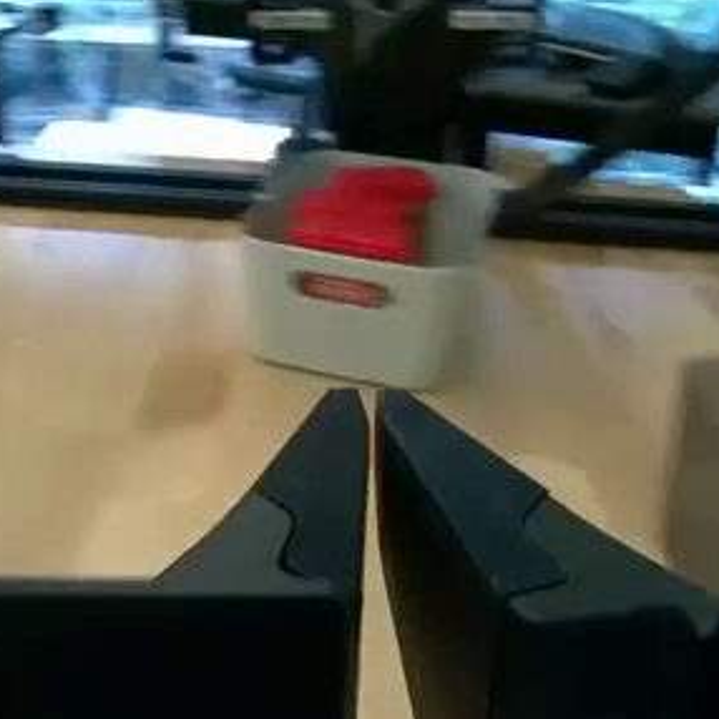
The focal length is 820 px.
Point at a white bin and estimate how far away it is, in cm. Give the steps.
Location: (355, 318)
Opposite edges: (245, 240), (479, 287)
Span in pixels = √((479 − 245)² + (287 − 240)²) = 239 px
Real span ≈ 13.3 cm
Depth = focal length × real span / span in pixels = 820 × 13.3 / 239 = 45.6 cm
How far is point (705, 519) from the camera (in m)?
0.346
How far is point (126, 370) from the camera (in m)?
0.482
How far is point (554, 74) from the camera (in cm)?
100.8
